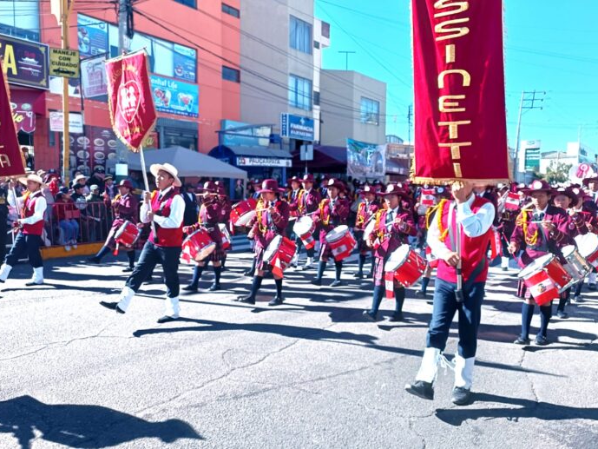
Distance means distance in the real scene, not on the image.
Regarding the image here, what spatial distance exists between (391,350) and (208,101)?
20.5 meters

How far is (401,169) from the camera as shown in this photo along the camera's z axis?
31182mm

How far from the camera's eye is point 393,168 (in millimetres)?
29995

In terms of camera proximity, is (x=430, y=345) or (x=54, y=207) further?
(x=54, y=207)

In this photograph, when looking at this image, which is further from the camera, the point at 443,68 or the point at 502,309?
the point at 502,309

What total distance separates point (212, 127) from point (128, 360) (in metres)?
20.4

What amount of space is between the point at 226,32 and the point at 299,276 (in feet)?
63.5

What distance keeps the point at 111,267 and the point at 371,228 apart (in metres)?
6.20

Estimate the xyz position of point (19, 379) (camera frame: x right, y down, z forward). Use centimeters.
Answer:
(-249, 138, 465)

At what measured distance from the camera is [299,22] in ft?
106

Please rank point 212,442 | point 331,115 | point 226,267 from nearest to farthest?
point 212,442 < point 226,267 < point 331,115

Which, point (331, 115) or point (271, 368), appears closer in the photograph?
point (271, 368)

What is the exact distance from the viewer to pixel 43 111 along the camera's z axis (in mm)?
17398

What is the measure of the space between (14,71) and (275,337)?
45.9ft

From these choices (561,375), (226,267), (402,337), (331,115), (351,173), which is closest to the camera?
(561,375)

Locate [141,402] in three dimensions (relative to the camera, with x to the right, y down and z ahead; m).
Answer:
(-1.27, 1.43, 4.20)

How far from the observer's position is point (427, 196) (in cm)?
1334

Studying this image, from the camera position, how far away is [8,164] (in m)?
8.64

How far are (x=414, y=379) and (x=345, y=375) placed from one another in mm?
647

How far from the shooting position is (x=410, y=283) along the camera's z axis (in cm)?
627

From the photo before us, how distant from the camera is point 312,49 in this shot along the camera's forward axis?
1307 inches

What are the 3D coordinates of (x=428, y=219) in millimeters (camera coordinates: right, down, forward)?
(1220, -49, 4929)

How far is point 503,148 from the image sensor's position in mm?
4139
